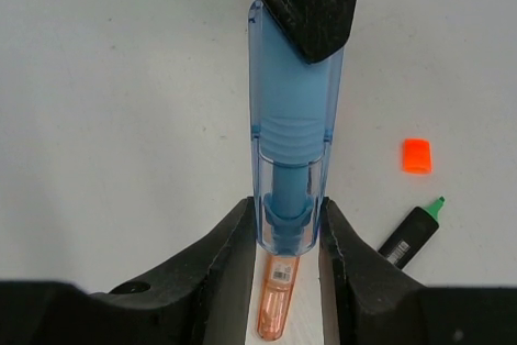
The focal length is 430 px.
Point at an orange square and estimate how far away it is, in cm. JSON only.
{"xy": [417, 162], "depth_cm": 40.6}
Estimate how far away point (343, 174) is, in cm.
40.1
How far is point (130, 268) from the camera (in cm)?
34.0
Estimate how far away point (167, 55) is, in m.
0.42
